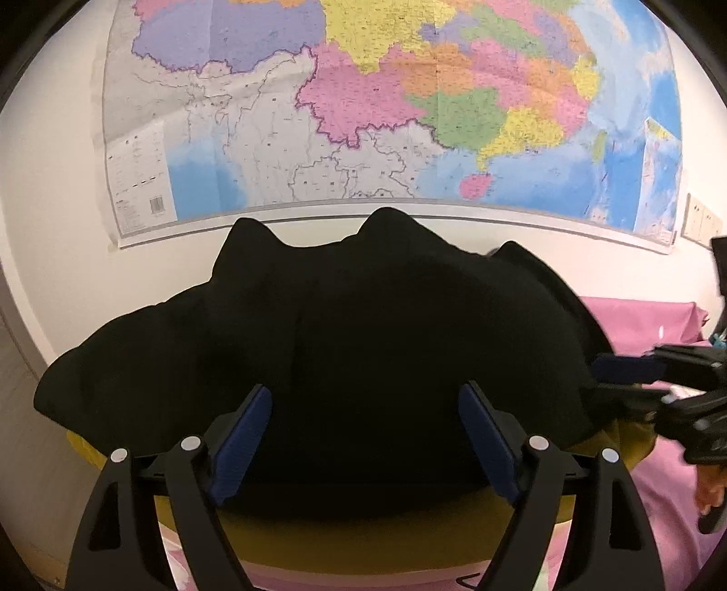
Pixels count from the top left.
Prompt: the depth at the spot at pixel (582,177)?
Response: 0.230 meters.

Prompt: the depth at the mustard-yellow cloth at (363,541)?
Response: 0.091 meters.

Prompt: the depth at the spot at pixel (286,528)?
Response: 0.094 meters.

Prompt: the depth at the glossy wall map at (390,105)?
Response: 0.219 meters.

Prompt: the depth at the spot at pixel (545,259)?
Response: 0.300 meters.

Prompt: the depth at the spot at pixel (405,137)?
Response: 0.238 meters.

